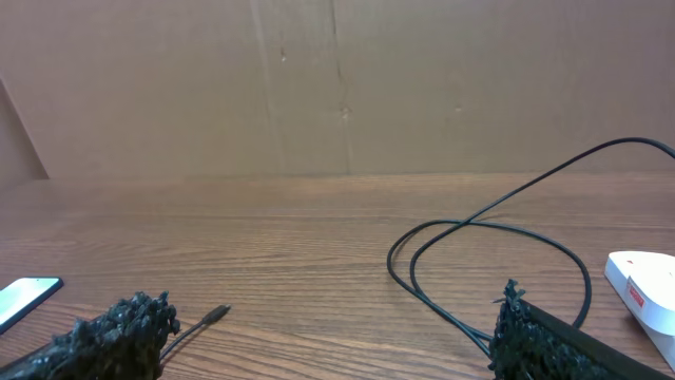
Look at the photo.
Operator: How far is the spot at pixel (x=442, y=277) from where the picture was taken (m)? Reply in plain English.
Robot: The depth of the spot at pixel (x=442, y=277) is 0.370 m.
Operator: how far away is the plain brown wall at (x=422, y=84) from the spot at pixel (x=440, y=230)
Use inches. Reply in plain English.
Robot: From the spot at pixel (x=440, y=230) to the plain brown wall at (x=422, y=84) it is 9.9 in.
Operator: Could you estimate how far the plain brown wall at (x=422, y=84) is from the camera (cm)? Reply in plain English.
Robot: Relative to the camera, the plain brown wall at (x=422, y=84) sits at a depth of 56.1 cm.
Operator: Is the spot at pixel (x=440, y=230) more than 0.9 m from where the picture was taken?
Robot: No.
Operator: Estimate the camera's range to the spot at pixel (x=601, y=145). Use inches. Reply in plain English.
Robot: The spot at pixel (x=601, y=145) appears at a camera distance of 20.6 in.
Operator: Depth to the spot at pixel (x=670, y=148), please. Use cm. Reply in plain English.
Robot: From the viewpoint of this photo, the spot at pixel (x=670, y=148) is 50.1 cm away.
